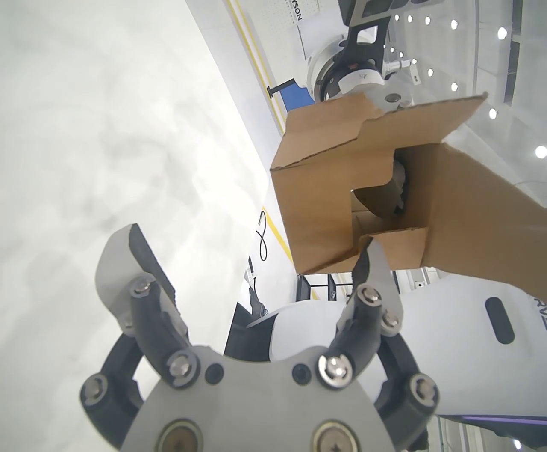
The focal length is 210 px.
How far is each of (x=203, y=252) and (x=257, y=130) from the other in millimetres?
2153

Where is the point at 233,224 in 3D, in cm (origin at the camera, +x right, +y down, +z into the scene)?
(-6.7, -1.3, 49.0)

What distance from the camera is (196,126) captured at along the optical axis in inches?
16.23

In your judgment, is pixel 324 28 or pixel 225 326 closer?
pixel 324 28

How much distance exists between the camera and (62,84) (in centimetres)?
20.6

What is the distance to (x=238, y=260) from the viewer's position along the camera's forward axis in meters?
0.490

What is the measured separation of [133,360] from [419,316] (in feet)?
1.487

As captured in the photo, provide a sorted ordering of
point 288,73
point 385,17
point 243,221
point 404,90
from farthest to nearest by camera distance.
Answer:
point 288,73
point 243,221
point 404,90
point 385,17

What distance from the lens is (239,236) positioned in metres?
0.511

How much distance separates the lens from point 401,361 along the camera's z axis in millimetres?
70

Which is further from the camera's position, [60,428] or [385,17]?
[60,428]

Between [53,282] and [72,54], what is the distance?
0.862ft

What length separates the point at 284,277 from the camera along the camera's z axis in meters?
2.236

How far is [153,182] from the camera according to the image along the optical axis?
0.305 metres

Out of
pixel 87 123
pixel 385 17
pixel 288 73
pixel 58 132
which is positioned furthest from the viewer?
pixel 288 73

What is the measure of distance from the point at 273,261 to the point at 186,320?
1.755m

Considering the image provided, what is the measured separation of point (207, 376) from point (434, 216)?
4.83 inches

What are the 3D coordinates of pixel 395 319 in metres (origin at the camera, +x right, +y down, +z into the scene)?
(0.052, 0.035, 0.077)

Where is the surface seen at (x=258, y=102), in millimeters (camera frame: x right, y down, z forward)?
(-32, -1513, 2400)

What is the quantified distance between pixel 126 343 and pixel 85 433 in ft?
0.743

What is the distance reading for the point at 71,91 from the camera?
0.704ft

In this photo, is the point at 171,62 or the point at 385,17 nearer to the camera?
the point at 385,17

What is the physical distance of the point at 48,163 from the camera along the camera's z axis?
0.192m
